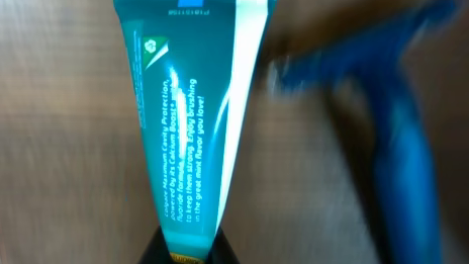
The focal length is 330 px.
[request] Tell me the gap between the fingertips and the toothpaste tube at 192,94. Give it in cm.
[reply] 4.9 cm.
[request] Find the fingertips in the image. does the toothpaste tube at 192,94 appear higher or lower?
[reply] Higher.
